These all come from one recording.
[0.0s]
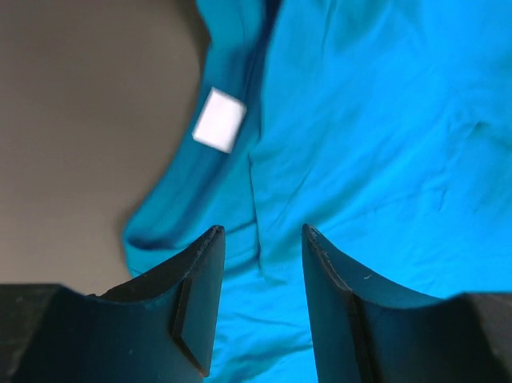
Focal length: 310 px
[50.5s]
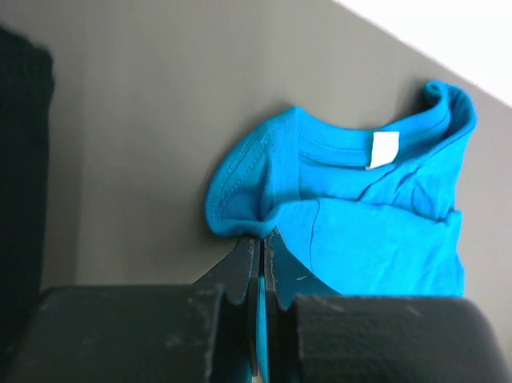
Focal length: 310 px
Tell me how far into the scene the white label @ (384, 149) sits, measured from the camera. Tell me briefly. I'd say 19.5 cm.
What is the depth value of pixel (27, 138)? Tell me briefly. 9.6 cm from the camera.
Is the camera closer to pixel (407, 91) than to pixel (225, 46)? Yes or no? no
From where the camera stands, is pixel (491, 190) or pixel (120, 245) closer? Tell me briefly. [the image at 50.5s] Should be pixel (120, 245).
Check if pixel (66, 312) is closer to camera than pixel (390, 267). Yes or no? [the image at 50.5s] yes
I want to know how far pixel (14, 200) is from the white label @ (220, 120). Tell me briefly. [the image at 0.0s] 10.2 cm or so.
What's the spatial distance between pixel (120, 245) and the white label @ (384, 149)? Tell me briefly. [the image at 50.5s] About 16.0 cm.
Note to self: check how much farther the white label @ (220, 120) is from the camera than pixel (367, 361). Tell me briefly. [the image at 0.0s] 9.5 cm behind.
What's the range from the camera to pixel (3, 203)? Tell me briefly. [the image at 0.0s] Maybe 13.9 cm.
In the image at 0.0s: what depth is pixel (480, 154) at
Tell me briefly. Its depth is about 25.9 cm.
